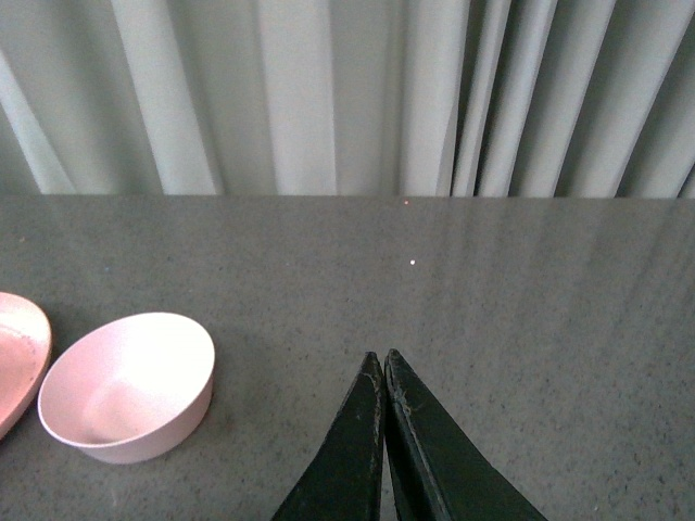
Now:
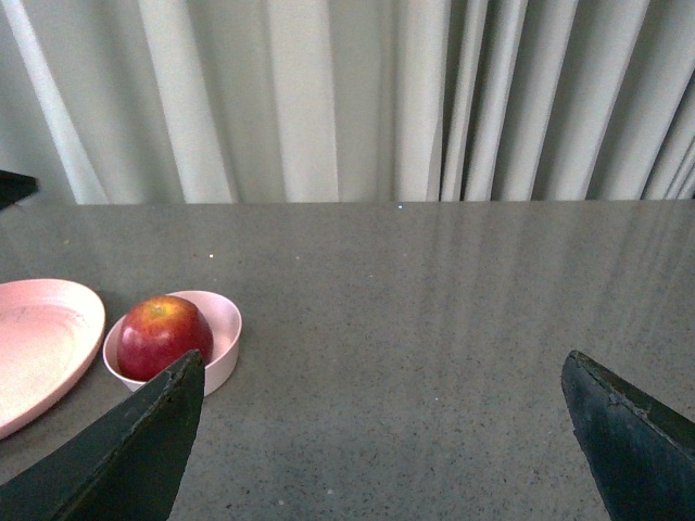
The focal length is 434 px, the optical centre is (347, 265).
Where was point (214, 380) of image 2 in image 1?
[180, 431]
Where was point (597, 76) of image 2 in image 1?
[643, 55]
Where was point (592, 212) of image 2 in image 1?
[625, 212]
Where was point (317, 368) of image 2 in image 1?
[307, 411]
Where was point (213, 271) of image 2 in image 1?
[189, 280]
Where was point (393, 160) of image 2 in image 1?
[400, 149]
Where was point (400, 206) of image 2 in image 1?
[406, 202]
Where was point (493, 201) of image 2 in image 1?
[512, 197]
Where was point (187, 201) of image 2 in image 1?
[164, 191]
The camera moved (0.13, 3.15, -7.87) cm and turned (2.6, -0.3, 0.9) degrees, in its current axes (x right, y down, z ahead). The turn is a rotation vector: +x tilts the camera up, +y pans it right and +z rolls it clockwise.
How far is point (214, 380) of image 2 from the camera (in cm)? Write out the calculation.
Same point in image 1: (180, 431)
Lens distortion: small
Corrected for the turn = (180, 431) rotated by (-2.6, 0.3, -0.9) degrees = (182, 456)
Shift in y = 456 - 380 = 76 px
Pixels from centre = 456 - 265 = 191 px
Depth = (focal length * move down - pixels from centre * move ahead) / shift = (434 * 3.15 - 191 * (-7.87)) / 76 = (1367.1 - (-1503.17)) / 76 = 2870.27 / 76 = 37.8 cm
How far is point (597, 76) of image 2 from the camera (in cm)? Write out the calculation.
Same point in image 1: (643, 55)
Lens distortion: small
Corrected for the turn = (643, 55) rotated by (-2.6, 0.3, -0.9) degrees = (637, 74)
Shift in x = 637 - 597 = 40 px
Pixels from centre = 637 - 347 = 290 px
Depth = (focal length * move right - pixels from centre * move ahead) / shift = (434 * 0.13 - 290 * (-7.87)) / 40 = (56.42 - (-2282.3)) / 40 = 2338.72 / 40 = 58.5 cm
